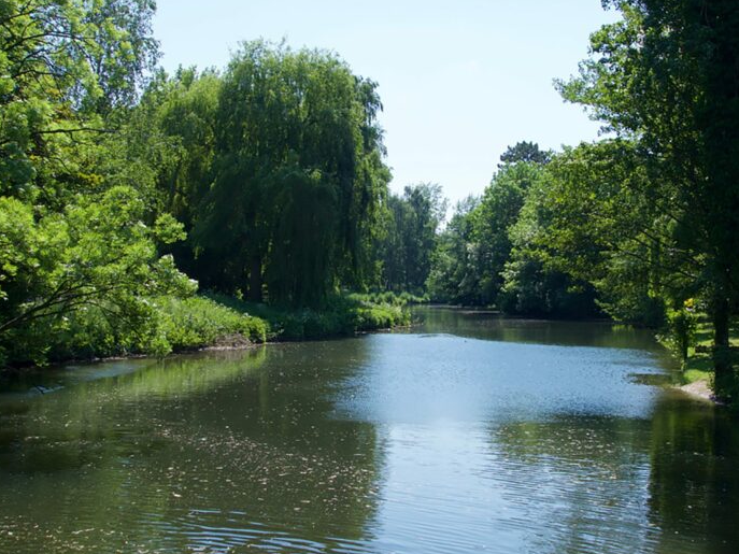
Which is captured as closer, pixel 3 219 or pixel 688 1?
pixel 3 219

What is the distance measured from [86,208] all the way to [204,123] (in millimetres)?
24637

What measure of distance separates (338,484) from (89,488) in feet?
11.9

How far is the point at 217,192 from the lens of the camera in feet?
132

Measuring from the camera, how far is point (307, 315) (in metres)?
40.8

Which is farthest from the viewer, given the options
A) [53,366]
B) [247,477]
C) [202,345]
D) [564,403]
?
[202,345]

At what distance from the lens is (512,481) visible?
12.7 meters

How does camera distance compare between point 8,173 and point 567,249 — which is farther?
point 567,249

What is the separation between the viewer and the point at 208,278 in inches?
1791

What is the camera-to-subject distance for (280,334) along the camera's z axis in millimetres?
39463

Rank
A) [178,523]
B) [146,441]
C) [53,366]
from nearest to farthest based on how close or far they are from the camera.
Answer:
[178,523]
[146,441]
[53,366]

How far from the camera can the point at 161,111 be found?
135ft

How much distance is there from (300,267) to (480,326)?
19.6 m

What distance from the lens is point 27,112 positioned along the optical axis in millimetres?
17318

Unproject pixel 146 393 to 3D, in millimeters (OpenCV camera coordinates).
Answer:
(-5986, 3132, 21958)

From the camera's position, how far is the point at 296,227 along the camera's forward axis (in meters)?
39.4

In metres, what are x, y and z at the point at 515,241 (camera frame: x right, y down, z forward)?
(12.16, -2.95, 65.29)

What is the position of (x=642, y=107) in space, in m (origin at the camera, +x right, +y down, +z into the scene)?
(7.10, -4.42, 20.17)

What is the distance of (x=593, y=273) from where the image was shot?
81.2 feet

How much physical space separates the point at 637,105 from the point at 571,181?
11.1 ft

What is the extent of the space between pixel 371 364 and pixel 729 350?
13.9m

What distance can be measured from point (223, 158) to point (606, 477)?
31138 mm

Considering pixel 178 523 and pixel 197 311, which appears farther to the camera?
pixel 197 311
